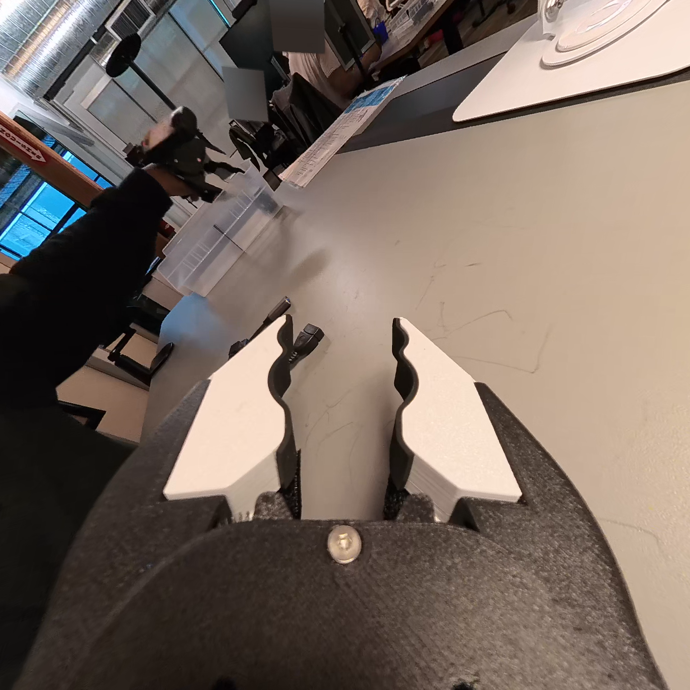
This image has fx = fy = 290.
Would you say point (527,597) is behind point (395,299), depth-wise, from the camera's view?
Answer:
No.
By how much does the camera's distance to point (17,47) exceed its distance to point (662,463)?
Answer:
Approx. 2.946 m.
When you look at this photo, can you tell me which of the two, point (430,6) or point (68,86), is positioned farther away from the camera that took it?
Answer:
Point (68,86).
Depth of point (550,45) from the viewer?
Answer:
Approx. 0.275 m.
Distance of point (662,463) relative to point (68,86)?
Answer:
Approx. 7.050 m.
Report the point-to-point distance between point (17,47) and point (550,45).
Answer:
Approx. 5.384 m.
